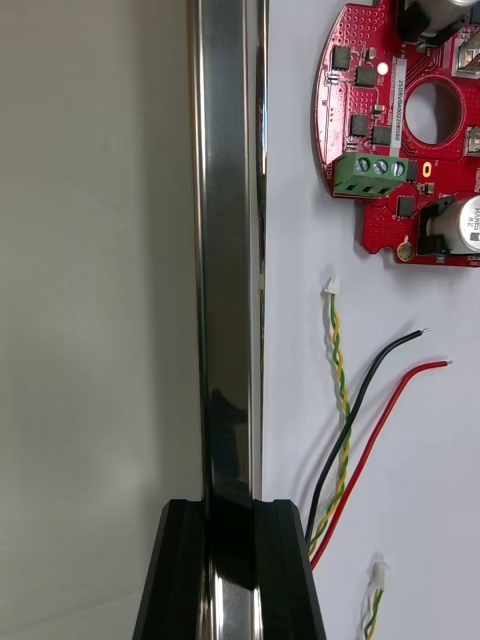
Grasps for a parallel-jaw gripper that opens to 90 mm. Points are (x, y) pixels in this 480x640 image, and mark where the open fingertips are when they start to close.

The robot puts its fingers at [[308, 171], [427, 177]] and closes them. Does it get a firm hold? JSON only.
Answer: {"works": false, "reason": "slips"}

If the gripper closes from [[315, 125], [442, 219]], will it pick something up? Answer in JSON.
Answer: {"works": false, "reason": "blocked"}

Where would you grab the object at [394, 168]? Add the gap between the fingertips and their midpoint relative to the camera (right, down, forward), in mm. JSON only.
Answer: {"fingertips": [[370, 99], [372, 245]], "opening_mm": 44, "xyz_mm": [44, -46, 124]}

